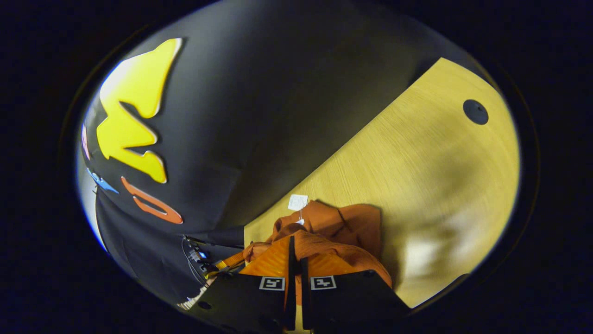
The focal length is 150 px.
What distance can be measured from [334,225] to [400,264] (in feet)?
0.465

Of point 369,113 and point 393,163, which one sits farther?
point 369,113

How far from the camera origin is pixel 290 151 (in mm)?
272

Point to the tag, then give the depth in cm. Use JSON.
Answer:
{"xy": [298, 202], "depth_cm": 37.9}

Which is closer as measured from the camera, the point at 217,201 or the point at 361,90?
the point at 361,90

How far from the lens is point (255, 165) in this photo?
27.8 centimetres

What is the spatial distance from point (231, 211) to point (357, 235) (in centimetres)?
39.6

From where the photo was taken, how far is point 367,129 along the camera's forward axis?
10.13 inches

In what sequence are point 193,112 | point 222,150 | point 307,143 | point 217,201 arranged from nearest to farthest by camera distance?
point 193,112, point 222,150, point 307,143, point 217,201

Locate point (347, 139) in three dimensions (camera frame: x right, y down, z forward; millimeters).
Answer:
(103, -72, 288)

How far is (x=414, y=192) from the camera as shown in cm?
15.3

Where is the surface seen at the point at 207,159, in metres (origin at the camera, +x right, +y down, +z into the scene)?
(-0.156, -0.022, 0.228)

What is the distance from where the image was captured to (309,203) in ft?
1.040

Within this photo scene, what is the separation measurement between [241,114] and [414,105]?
0.276m

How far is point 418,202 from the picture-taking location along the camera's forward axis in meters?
0.143

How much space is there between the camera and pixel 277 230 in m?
0.383

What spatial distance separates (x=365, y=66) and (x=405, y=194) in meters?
0.208

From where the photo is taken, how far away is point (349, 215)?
22.7 centimetres
